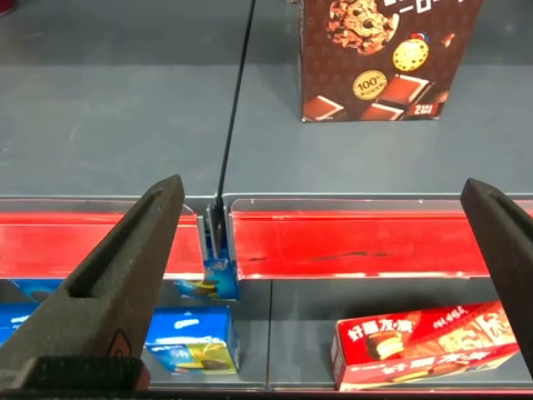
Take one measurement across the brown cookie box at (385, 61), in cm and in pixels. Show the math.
Physical size ≈ 9.1 cm
Edge pixels: (301, 61), (460, 61)
Size in pixels = 460 - 301 = 159 px
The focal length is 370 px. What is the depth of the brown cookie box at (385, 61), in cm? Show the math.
Depth = focal length × physical size / size in pixels = 370 × 9.1 / 159 = 21.2 cm
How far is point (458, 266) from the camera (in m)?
0.21
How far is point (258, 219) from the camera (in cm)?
19.1
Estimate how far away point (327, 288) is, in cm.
60.3
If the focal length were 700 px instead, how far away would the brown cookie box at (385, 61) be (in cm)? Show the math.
Depth = focal length × physical size / size in pixels = 700 × 9.1 / 159 = 40.1 cm
